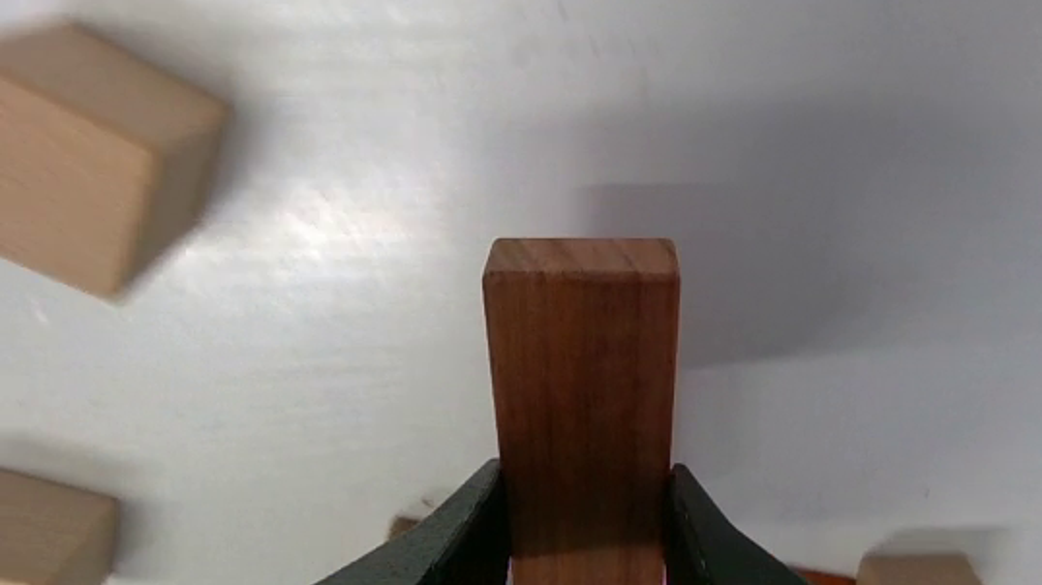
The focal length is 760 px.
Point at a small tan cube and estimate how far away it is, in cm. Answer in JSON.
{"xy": [109, 142], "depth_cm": 11.4}
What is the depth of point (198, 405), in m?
0.174
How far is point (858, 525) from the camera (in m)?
0.201
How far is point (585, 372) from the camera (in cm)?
12.0
